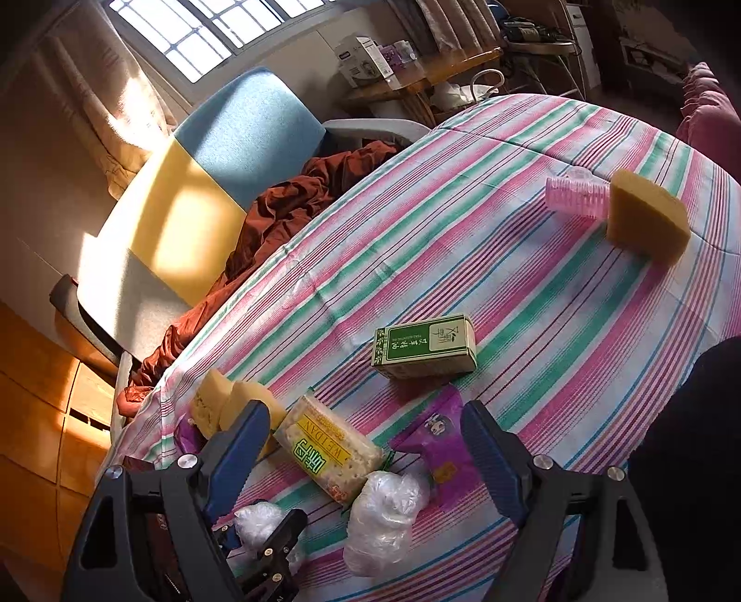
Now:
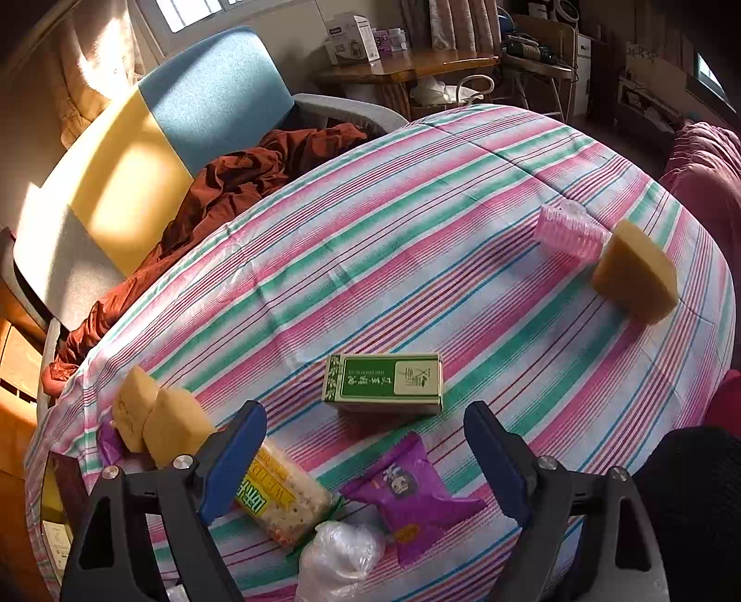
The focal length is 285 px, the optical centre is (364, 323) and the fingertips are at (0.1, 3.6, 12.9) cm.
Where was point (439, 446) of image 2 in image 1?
[477, 398]
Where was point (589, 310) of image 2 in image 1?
[607, 262]
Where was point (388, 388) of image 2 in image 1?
[424, 347]
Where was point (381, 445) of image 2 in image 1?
[426, 402]
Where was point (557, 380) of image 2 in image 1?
[582, 329]
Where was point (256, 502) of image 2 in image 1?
[317, 463]
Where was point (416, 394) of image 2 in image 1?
[448, 348]
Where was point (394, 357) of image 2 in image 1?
[428, 322]
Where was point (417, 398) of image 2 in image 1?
[449, 352]
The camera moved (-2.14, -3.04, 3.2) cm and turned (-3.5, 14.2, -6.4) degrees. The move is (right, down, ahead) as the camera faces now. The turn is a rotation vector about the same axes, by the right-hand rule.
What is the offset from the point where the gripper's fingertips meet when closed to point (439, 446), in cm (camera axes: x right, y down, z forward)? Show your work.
Match in image 1: (477, 398)
Lens distortion: small
Without the rotation = (477, 398) rotated by (3.5, -14.2, 6.4) degrees = (393, 383)
Shift in y = 383 - 446 = -63 px
Pixels from centre = 383 - 323 = 60 px
Depth = (focal length · move down - pixels from centre · move ahead) / shift = (285 · (-3.04) - 60 · 3.2) / (-63) = (-866.4 - 192) / (-63) = -1058.4 / (-63) = 16.8 cm
Right of the camera ≈ 4.9 cm
Down from the camera ≈ 8.0 cm
Offset = (right, down, depth) - fingertips = (4.9, 8.0, 16.8) - (0.1, 3.6, 12.9) = (4.8, 4.4, 3.9) cm
Between the fingers? no
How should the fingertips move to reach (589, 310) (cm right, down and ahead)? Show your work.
Match in image 1: (607, 262)
Lens distortion: too large to triangulate
Depth ≈ 17.1 cm
Right of the camera ≈ 17.6 cm
Down from the camera ≈ -1.0 cm
Offset = (right, down, depth) - fingertips = (17.6, -1.0, 17.1) - (0.1, 3.6, 12.9) = (17.5, -4.6, 4.2) cm
Between the fingers? no
